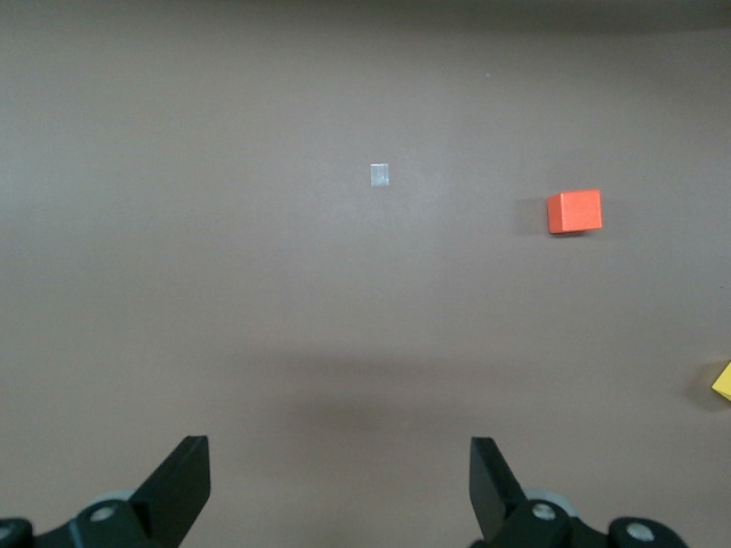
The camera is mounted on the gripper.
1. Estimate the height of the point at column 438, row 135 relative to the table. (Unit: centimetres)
0.0
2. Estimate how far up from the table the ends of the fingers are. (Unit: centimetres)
45.0
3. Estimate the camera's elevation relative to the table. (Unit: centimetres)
61.0
